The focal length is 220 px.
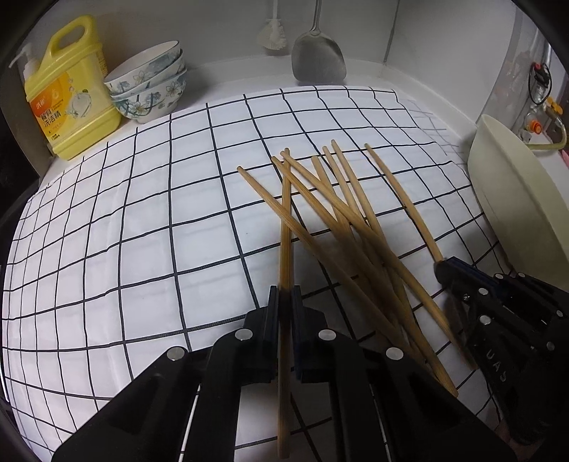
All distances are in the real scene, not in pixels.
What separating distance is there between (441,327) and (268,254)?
0.451 feet

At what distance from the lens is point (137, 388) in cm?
4.3

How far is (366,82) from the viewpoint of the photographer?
34.1 centimetres

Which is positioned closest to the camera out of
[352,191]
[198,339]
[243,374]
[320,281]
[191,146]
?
[243,374]

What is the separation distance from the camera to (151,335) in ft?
0.36

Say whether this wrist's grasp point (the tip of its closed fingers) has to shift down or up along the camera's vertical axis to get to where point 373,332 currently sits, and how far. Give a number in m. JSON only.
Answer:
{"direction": "down", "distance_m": 0.024}

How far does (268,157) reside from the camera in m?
0.19

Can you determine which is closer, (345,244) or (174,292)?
(174,292)

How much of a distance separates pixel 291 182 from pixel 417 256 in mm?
118

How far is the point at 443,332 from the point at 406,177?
148mm

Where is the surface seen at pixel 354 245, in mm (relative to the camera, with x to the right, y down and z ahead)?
(48, 5, 145)

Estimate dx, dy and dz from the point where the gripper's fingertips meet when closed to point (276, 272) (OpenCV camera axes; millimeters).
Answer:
(-5, -13, 6)

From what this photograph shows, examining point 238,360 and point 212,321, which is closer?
point 238,360

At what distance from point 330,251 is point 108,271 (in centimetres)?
16.9

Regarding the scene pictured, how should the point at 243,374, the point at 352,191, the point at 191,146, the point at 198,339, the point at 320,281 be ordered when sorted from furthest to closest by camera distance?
the point at 191,146, the point at 352,191, the point at 320,281, the point at 198,339, the point at 243,374

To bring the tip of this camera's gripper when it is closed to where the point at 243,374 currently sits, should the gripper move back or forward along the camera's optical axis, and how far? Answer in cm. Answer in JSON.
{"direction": "back", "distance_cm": 6.8}

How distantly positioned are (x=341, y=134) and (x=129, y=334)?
26.7 centimetres

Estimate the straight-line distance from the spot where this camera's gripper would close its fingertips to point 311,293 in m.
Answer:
0.02

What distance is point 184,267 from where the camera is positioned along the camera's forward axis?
134 millimetres

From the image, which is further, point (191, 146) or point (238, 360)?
point (191, 146)

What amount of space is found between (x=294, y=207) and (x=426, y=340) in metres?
0.14

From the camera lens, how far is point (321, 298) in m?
0.13

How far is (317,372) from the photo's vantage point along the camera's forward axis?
63 mm

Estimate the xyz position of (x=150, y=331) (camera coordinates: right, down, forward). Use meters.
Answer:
(-0.085, 0.060, 0.110)

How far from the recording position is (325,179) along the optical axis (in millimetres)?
177

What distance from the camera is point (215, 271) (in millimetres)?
135

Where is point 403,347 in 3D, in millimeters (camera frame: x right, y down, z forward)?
(73, 67, 107)
